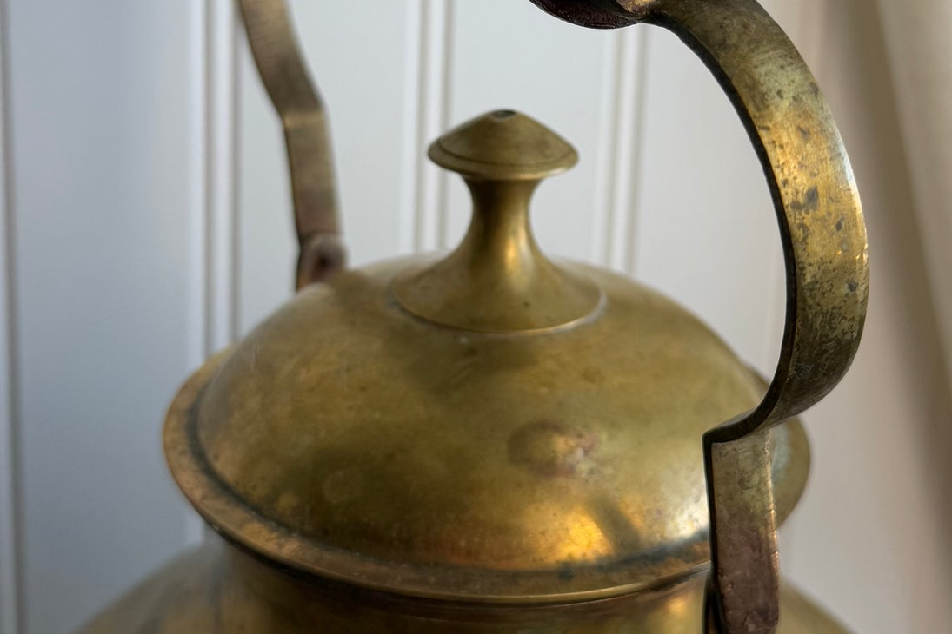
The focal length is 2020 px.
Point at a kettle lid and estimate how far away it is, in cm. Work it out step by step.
Location: (472, 412)
Endpoints: (165, 432), (758, 392)
Apparent size = sqrt((758 - 165)**2 + (432 - 392)**2) = 594 px
Physical size ~ 10.3 cm
Depth = focal length * physical size / apparent size = 2020 * 10.3 / 594 = 35.0 cm
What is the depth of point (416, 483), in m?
0.338
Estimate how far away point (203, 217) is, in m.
0.517
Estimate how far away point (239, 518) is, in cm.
34.5
